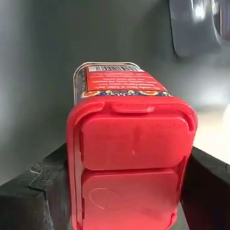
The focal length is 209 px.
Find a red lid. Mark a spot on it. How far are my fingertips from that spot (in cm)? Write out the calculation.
Where the fingertips would meet: at (128, 149), depth ≈ 10.9 cm
Red lid: at (128, 137), depth ≈ 7.1 cm
Ahead = object depth − fingertip depth = 7.1 − 10.9 = -3.8 cm
Right of the fingertips ≈ -0.4 cm
Down from the fingertips ≈ -1.0 cm
Total distance = √(ahead² + right² + down²) = √((-3.8)² + (-0.4)² + (-1.0)²) = 3.9 cm
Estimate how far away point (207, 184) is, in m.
0.071
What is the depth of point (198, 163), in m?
0.077
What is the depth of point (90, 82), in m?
0.090
